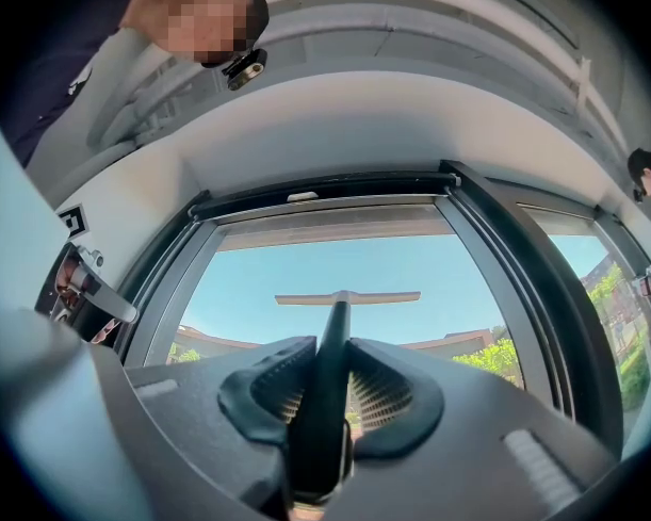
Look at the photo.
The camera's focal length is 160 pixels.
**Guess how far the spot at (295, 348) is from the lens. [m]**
0.081

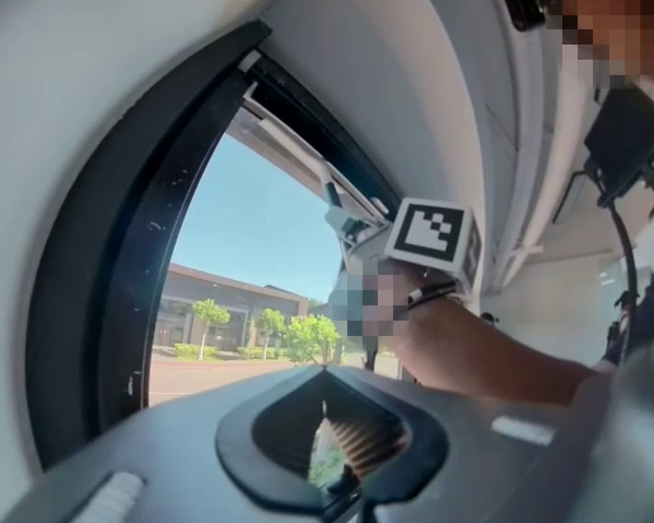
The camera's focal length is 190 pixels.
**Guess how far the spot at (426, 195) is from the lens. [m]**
0.606

